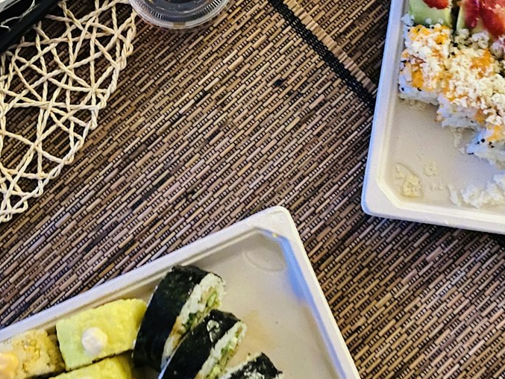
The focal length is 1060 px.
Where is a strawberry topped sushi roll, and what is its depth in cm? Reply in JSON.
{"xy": [485, 4], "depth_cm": 56.4}
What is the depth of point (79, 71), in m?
0.593
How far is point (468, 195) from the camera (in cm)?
57.4
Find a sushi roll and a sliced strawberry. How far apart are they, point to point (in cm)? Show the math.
Sushi roll: pixel (175, 312), depth ~ 53.5 cm
Sliced strawberry: pixel (497, 6), depth ~ 56.3 cm
Difference in the image plane ~ 23.1 cm
Depth difference = 56.3 - 53.5 = 2.8 cm
Total distance = sqrt(difference in the image plane**2 + depth difference**2) = sqrt(23.1**2 + 2.8**2) = 23.3 cm
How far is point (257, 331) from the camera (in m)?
0.569
